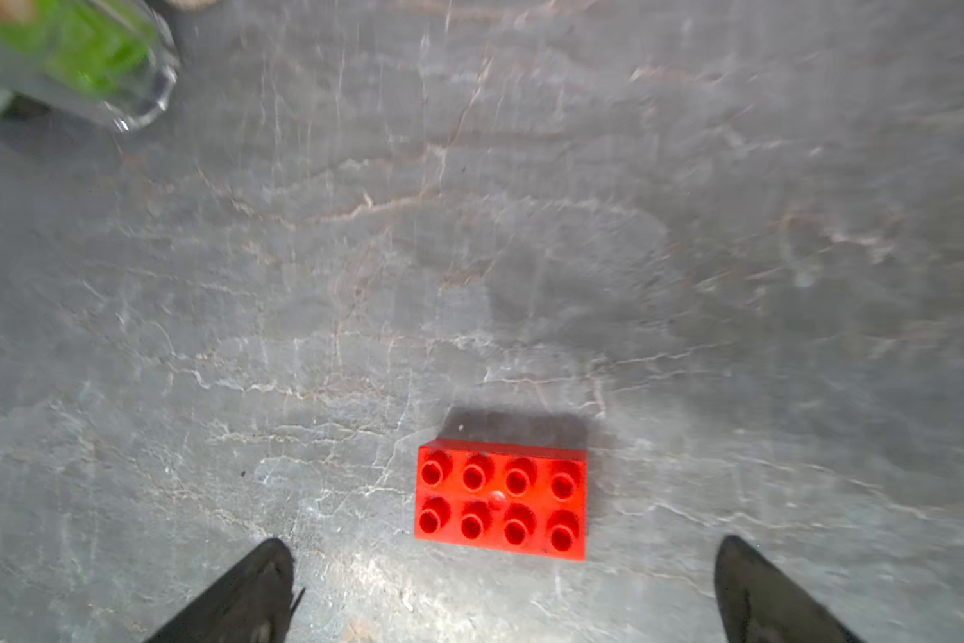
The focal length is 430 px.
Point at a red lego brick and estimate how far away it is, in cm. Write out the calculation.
Pixel: (497, 497)
Edge pixels: (415, 492), (586, 506)
Size in the image = √((586 − 415)² + (506 − 492)²) = 172 px
Actual size ≈ 6.4 cm
Distance = focal length × actual size ÷ size in the image = 430 × 6.4 ÷ 172 = 16.0 cm
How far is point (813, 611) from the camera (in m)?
0.071
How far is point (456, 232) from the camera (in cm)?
19.2
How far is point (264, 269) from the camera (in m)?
0.212
